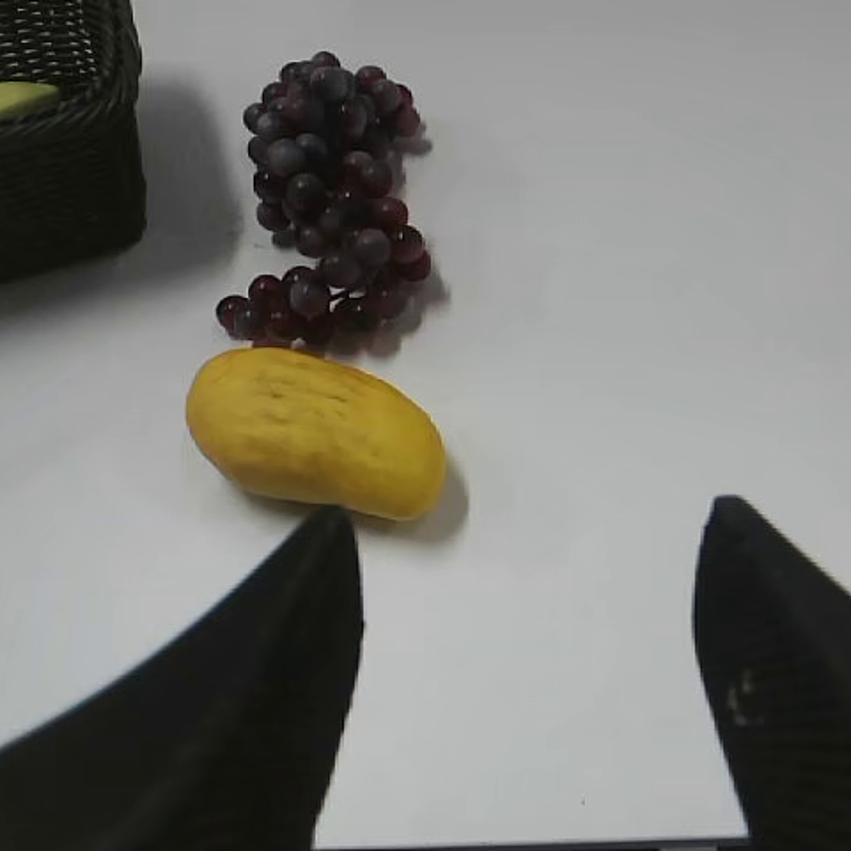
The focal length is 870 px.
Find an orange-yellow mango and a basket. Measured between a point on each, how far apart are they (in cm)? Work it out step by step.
Orange-yellow mango: pixel (312, 429), depth ≈ 33.4 cm
Basket: pixel (59, 197), depth ≈ 41.3 cm
Gap across the image ≈ 17.5 cm
Depth gap = 41.3 − 33.4 = 7.9 cm
Straight-line distance = √(gap across the image² + depth gap²) = √(17.5² + 7.9²) = 19.2 cm
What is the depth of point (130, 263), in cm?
46.0
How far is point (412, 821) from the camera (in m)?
0.302
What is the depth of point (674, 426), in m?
0.397
